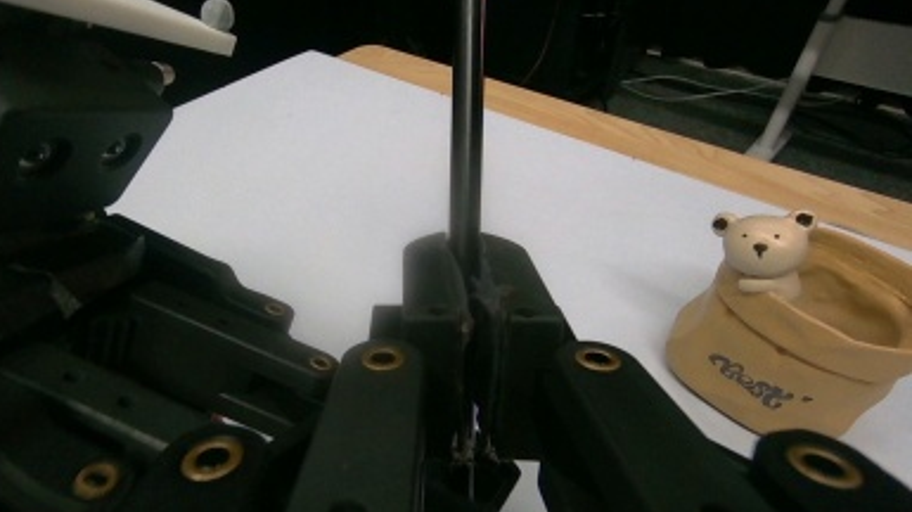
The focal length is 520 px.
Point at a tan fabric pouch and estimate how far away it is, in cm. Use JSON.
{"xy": [808, 354], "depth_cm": 20.2}
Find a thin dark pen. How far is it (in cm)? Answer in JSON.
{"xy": [470, 114], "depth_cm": 9.4}
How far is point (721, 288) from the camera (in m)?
0.23
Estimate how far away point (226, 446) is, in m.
0.06
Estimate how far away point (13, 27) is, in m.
0.09
